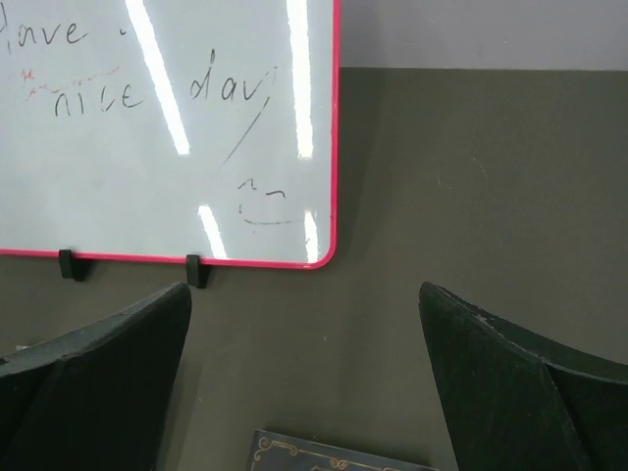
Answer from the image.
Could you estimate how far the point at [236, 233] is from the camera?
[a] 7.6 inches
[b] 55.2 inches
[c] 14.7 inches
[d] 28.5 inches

c

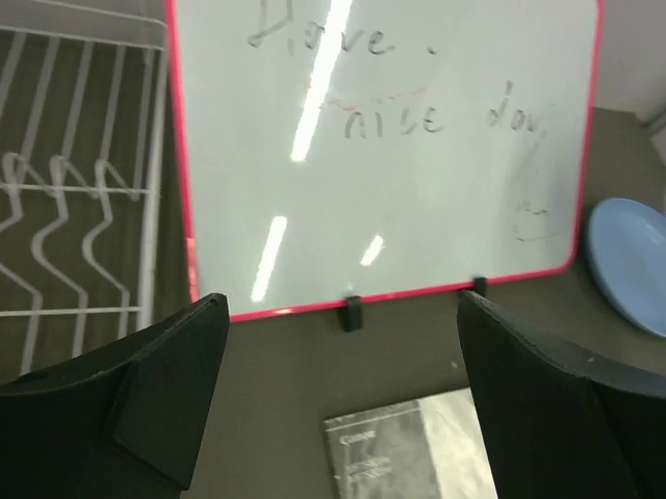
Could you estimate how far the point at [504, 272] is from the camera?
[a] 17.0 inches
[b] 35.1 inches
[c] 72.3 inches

a

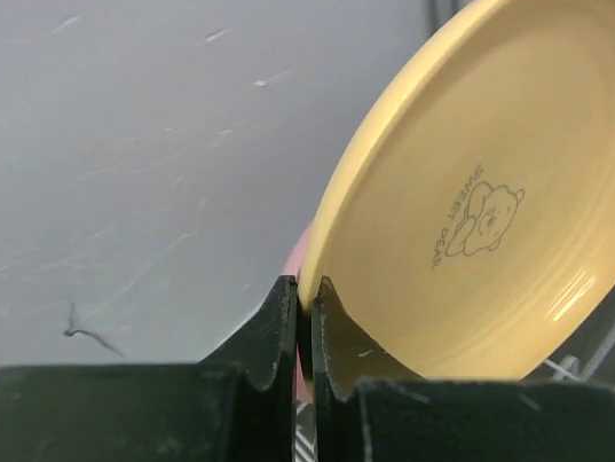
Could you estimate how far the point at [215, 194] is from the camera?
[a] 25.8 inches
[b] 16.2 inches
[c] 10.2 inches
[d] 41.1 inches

b

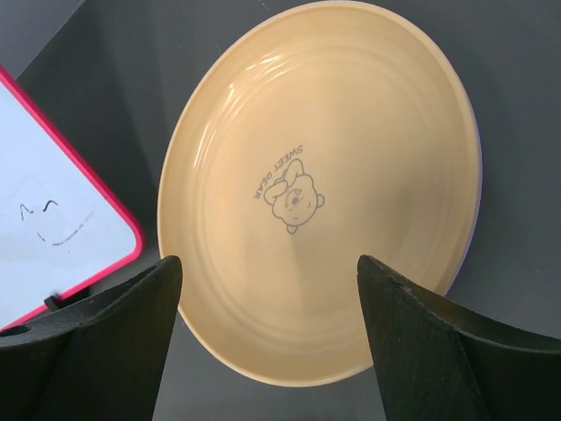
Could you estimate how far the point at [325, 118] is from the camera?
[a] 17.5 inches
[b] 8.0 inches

b

